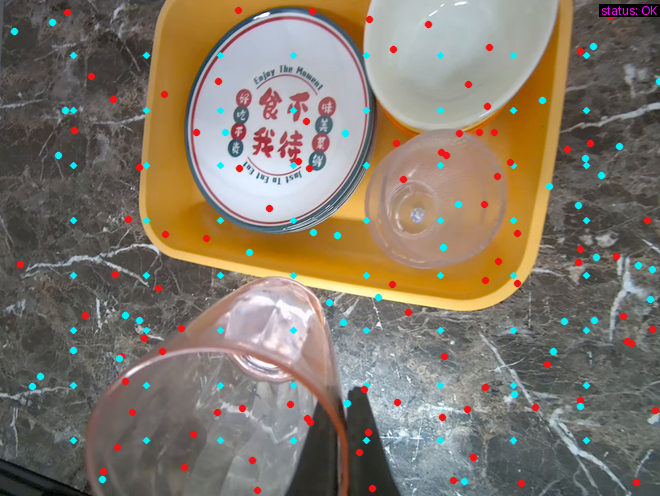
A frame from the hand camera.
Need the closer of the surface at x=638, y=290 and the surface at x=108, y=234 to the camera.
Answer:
the surface at x=638, y=290
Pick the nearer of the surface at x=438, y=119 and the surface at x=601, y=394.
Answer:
the surface at x=438, y=119
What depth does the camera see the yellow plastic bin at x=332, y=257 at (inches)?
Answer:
around 11.5 inches
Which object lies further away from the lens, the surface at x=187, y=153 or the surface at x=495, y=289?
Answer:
the surface at x=187, y=153
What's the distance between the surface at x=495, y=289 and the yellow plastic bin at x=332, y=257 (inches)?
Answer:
around 6.0 inches
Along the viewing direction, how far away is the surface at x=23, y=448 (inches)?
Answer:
around 17.5 inches
